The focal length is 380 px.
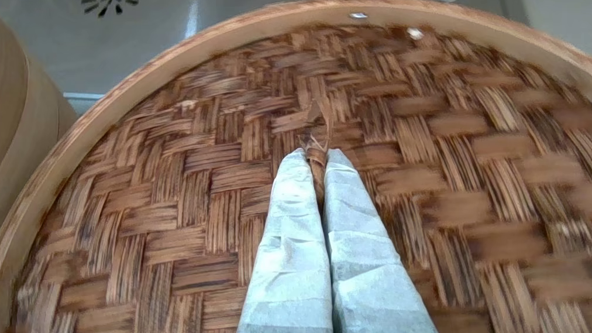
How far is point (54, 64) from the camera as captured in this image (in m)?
0.46

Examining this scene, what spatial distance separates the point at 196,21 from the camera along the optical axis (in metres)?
0.49

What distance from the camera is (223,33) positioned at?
0.696 feet

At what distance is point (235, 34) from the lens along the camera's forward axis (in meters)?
0.21
